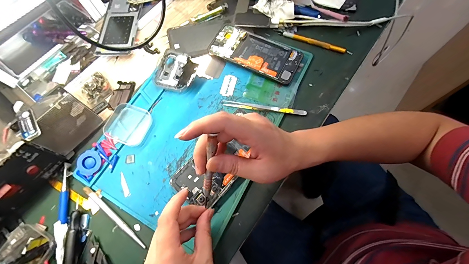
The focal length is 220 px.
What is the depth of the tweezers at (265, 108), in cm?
36.7
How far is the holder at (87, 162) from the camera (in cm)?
34.3
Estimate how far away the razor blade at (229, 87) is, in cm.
39.1
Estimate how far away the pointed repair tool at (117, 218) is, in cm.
31.9
